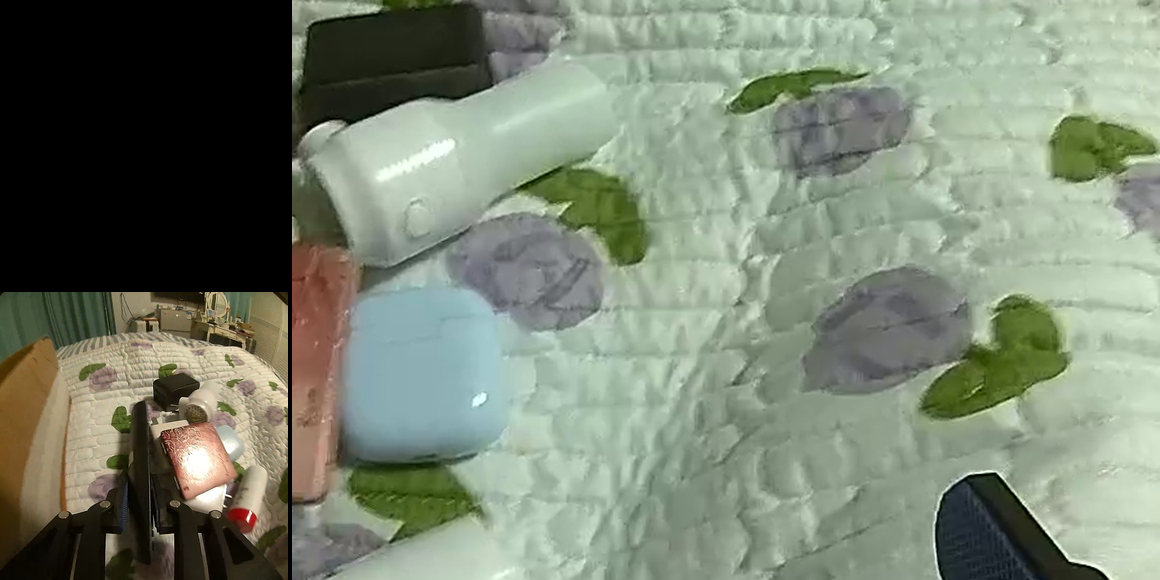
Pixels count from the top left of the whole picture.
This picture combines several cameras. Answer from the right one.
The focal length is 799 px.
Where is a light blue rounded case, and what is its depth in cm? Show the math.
Pixel: (422, 377)
Edge pixels: (430, 286), (430, 464)
Size in pixels = 464 - 286 = 178 px
True size: about 4.9 cm
Distance from the camera = focal length * true size / size in pixels = 799 * 4.9 / 178 = 22.0 cm
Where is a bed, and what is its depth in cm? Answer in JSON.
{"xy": [874, 151], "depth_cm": 24.6}
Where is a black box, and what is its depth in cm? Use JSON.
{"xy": [396, 60], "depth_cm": 25.0}
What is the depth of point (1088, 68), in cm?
25.7
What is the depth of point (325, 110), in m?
0.25
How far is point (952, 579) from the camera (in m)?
0.10
